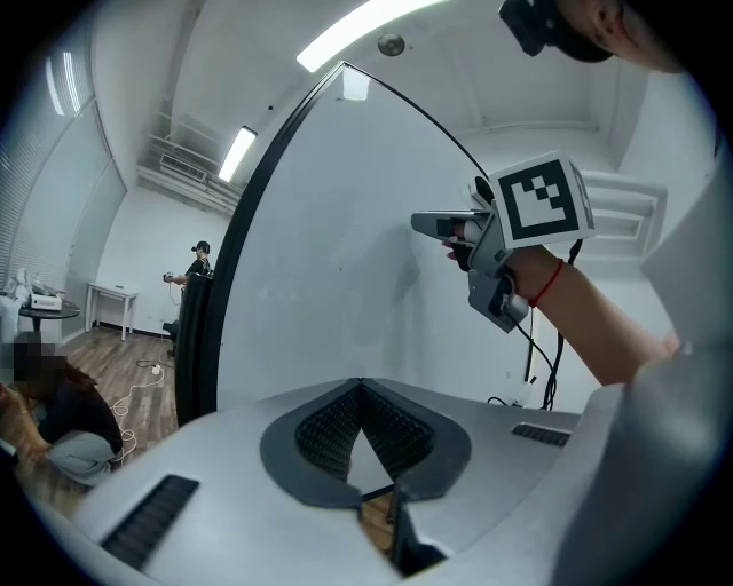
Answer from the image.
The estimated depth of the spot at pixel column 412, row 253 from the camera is 26.3cm.
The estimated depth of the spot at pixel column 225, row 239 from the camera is 13.8cm.
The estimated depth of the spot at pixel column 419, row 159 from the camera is 30.1cm.
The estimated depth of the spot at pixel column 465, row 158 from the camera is 43.4cm.
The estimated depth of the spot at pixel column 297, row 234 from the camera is 17.8cm.
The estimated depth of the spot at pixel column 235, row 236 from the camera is 14.4cm.
